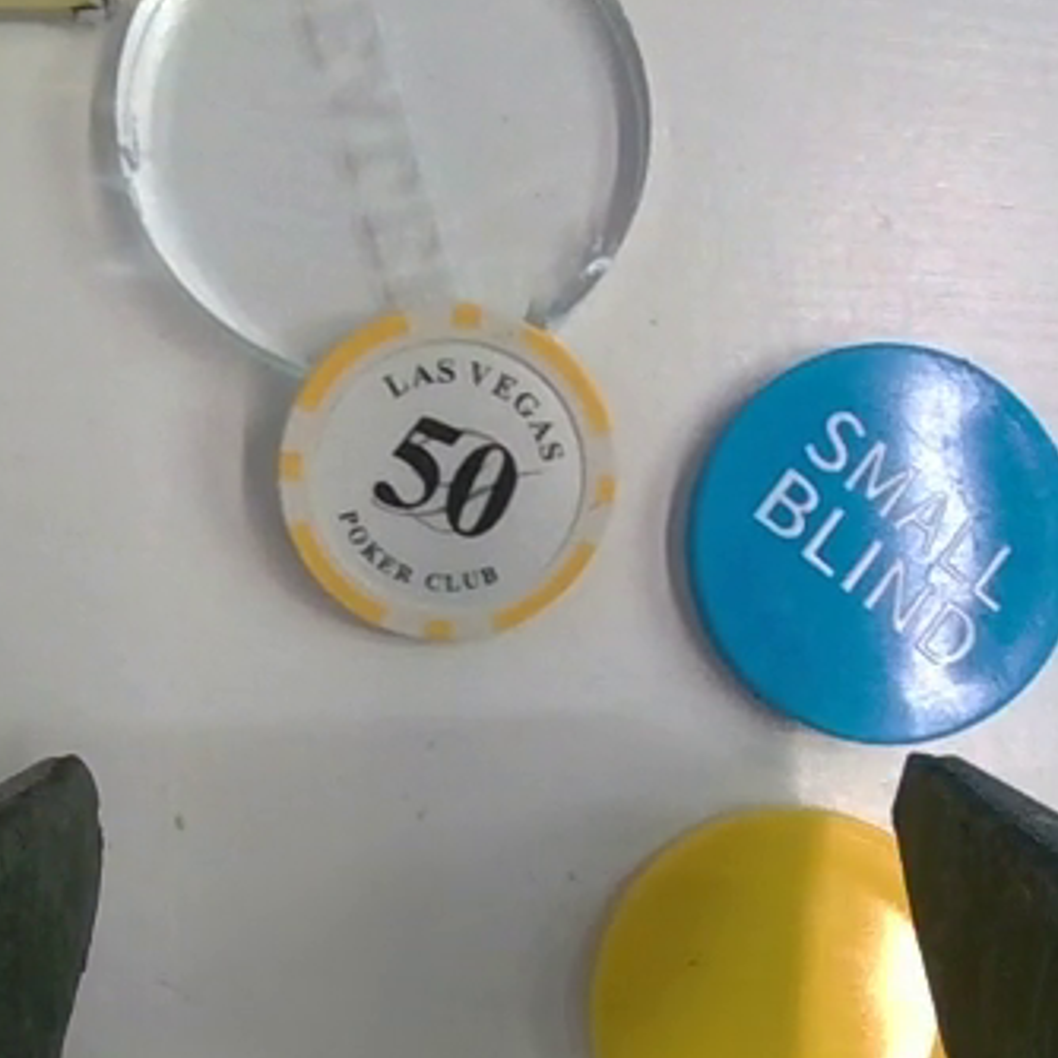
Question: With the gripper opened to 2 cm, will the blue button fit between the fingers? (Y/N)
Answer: N

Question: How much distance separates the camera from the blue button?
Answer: Depth: 17.0 cm.

